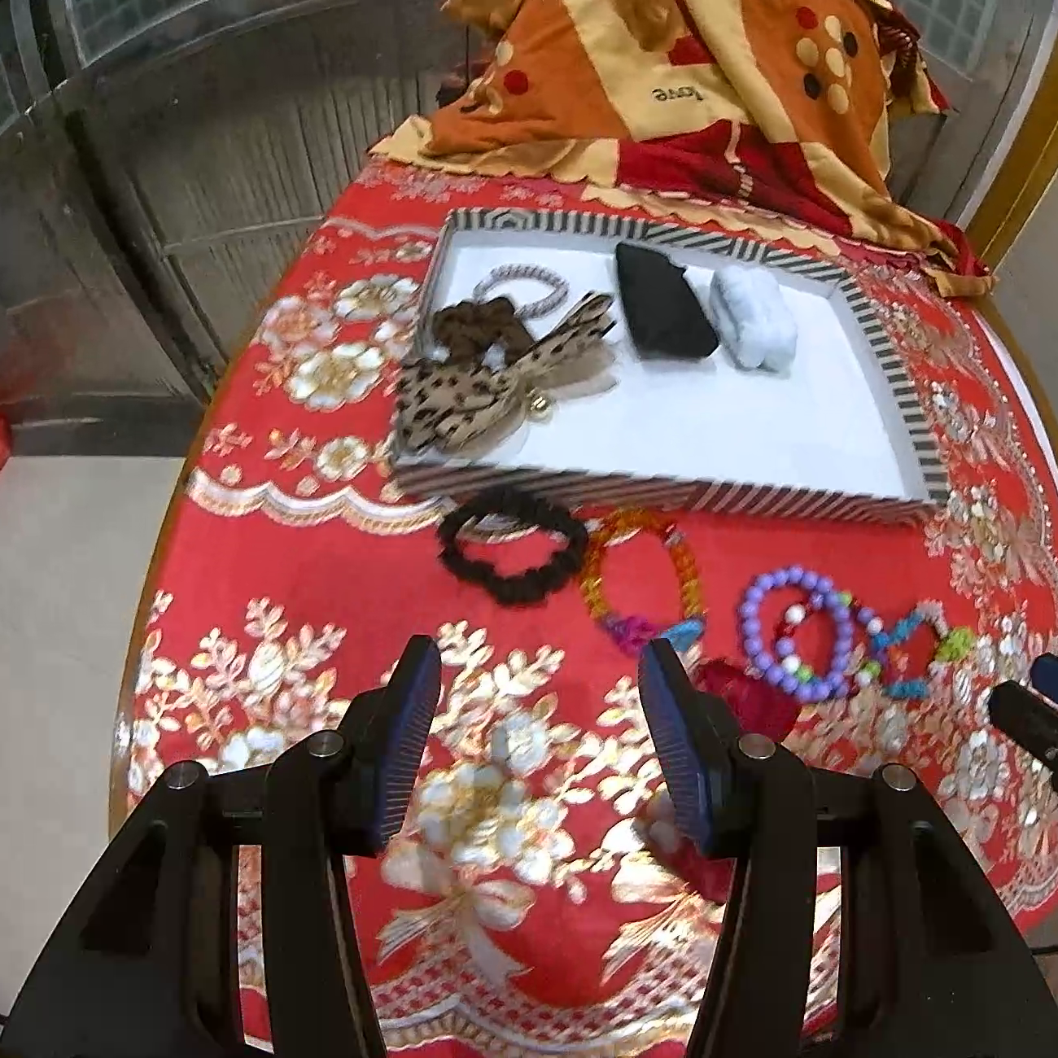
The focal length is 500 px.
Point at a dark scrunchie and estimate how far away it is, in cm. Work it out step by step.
Position in the image: (523, 589)
Opposite edges: (455, 510), (570, 579)
Apparent size = √((570 - 455)² + (579 - 510)²) = 134 px
Actual size ≈ 6.4 cm
Depth = focal length · actual size / apparent size = 500 · 6.4 / 134 = 23.9 cm
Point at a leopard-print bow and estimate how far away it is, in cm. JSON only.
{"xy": [446, 405], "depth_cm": 23.8}
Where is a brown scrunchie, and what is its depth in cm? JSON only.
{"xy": [464, 328], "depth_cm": 28.1}
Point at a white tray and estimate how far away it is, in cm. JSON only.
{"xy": [830, 439], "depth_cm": 29.0}
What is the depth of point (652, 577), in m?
0.246
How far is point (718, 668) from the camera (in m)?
0.199
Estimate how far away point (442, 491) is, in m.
0.246
